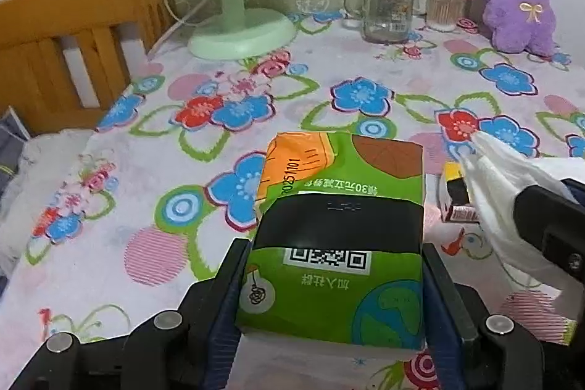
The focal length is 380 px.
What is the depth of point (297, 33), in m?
0.588
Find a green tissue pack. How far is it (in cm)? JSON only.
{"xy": [334, 261], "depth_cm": 9.9}
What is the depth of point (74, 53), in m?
0.666
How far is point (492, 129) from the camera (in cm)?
39.3
